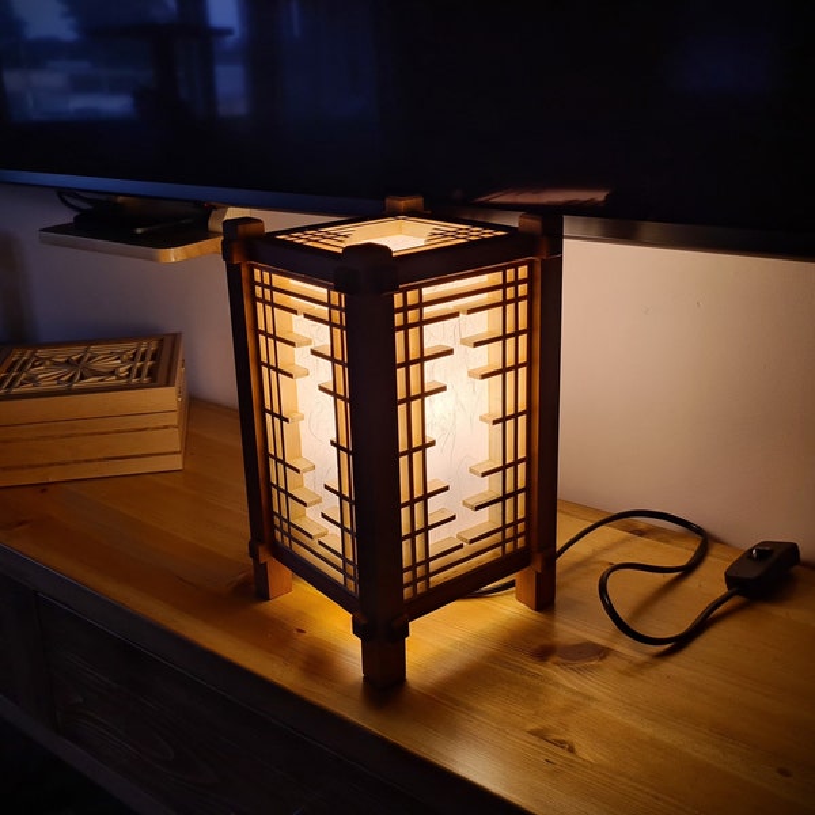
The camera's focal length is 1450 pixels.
- Looking at the inline cord switch, how wide is it (m)?
- Approximately 0.032 m
- Please estimate the real-world length of the shoji lamp at pixel 400,412, taking its longest visible dimension. Measure in m.
- Approximately 0.301 m
- Roughly how long would you say the inline cord switch is (m)?
- Approximately 0.056 m
- distance from camera to the shoji lamp at pixel 400,412 (m)?
- Approximately 0.894 m
